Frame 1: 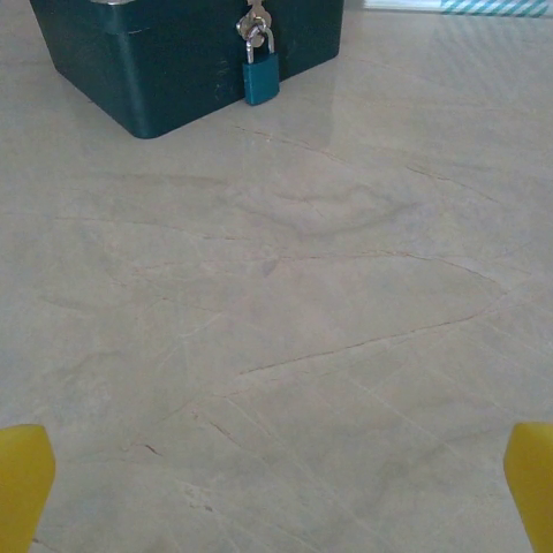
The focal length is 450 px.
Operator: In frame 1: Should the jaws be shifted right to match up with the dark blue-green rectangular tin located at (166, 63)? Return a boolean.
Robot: False
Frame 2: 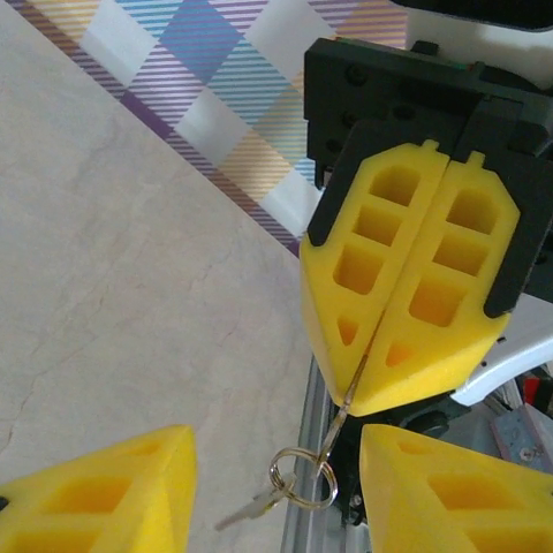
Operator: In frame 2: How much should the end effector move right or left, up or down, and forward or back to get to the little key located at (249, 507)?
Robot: In the tool frame, the little key located at (249, 507) is offset from the fingertips by 0.9 inches left, 10.7 inches down and 7.5 inches forward.
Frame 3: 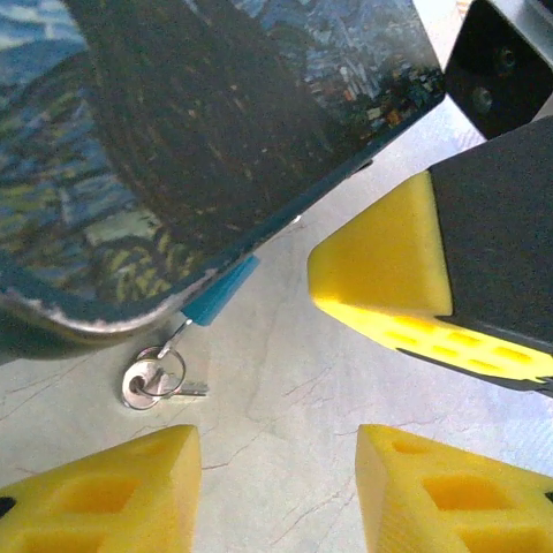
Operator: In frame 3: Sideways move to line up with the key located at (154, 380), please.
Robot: The TCP must translate sideways to align with the key located at (154, 380), by 1.4 inches left.
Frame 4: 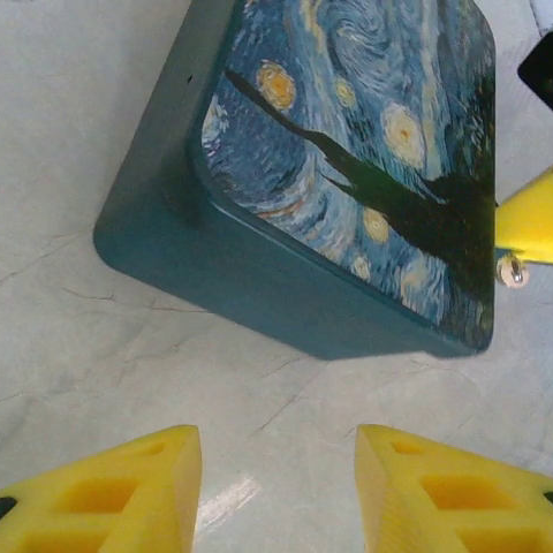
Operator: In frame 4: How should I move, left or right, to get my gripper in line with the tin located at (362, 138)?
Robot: The tin located at (362, 138) is positioned to the gripper's right.
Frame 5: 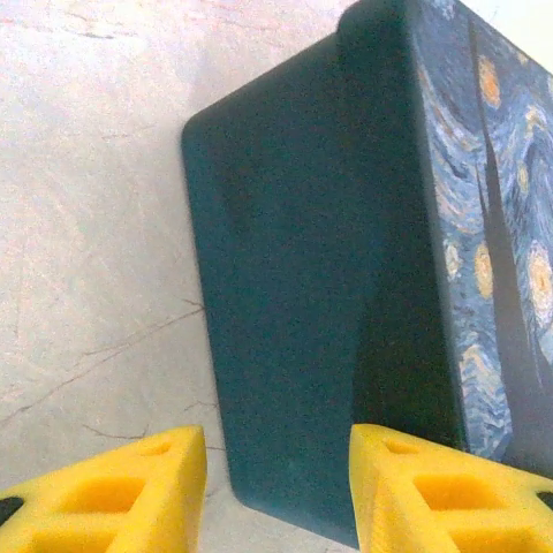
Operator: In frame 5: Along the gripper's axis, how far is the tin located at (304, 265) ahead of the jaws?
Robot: The gripper's remaining advance to be level with the tin located at (304, 265) is 1.1 inches.
